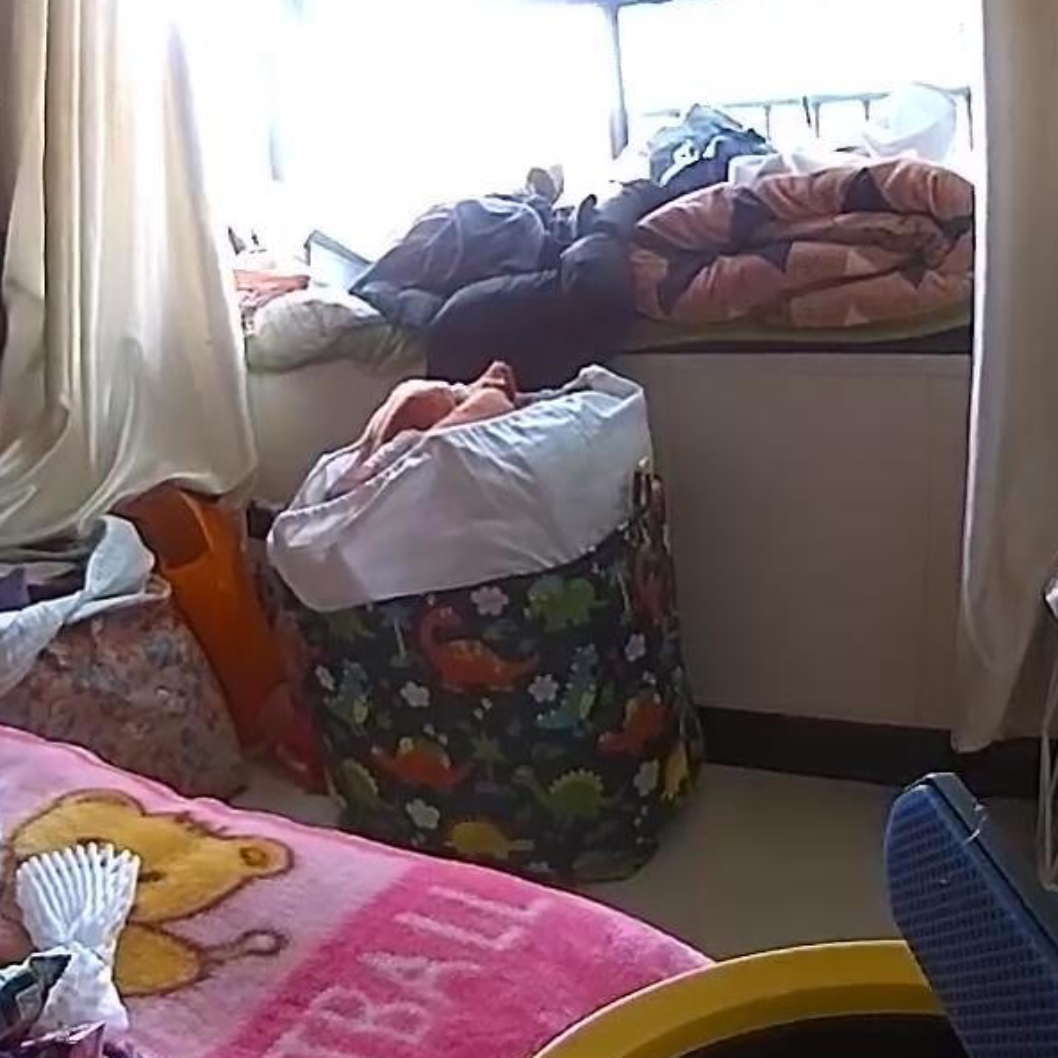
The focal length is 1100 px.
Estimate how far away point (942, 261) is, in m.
1.361
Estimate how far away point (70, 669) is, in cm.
146.6
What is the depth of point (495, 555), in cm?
126.4
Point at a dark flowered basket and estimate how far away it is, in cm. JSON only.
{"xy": [516, 723], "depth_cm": 129.8}
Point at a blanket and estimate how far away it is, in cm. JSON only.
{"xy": [862, 239], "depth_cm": 142.3}
